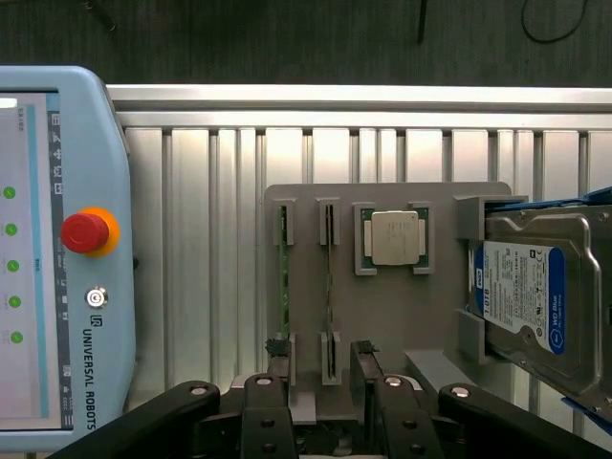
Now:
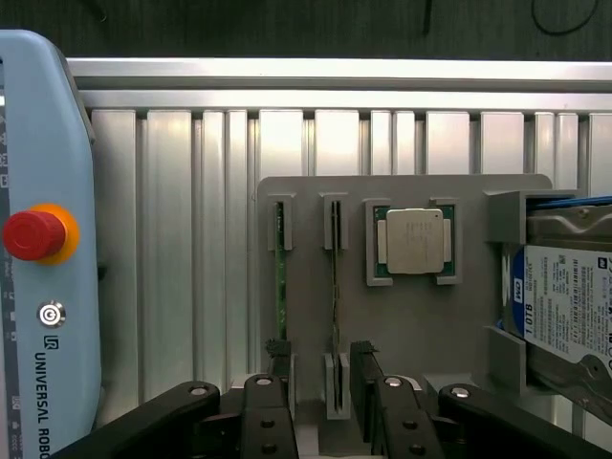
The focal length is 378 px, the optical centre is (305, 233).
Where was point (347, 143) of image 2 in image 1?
[339, 156]
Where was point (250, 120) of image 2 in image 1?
[257, 137]
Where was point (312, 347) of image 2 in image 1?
[310, 326]
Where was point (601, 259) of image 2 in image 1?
[531, 251]
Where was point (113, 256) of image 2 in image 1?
[143, 251]
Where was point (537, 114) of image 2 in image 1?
[499, 131]
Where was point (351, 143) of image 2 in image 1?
[343, 156]
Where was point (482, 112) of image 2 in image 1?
[453, 129]
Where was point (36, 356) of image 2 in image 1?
[84, 332]
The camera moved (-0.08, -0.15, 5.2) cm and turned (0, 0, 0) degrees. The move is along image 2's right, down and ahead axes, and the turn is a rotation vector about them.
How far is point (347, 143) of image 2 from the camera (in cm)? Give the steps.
Match in image 1: (339, 156)
Lens distortion: small
Without the rotation = (339, 156) rotated by (0, 0, 0) degrees = (339, 156)
Parallax in y = 156 - 143 = 13 px
Pixels from centre = 156 - 233 = -77 px
Depth = (focal length * move down - pixels from centre * move ahead) / parallax = (378 * (-0.15) - (-77) * 5.2) / 13 = (-56.7 - (-400.4)) / 13 = 343.7 / 13 = 26.4 cm
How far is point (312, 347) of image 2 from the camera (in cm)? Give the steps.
Match in image 1: (310, 326)
Lens distortion: small
Without the rotation = (310, 326) rotated by (0, 0, 0) degrees = (310, 326)
Parallax in y = 326 - 347 = -21 px
Pixels from centre = 326 - 233 = 93 px
Depth = (focal length * move down - pixels from centre * move ahead) / parallax = (378 * (-0.15) - 93 * 5.2) / (-21) = (-56.7 - 483.6) / (-21) = -540.3 / (-21) = 25.7 cm
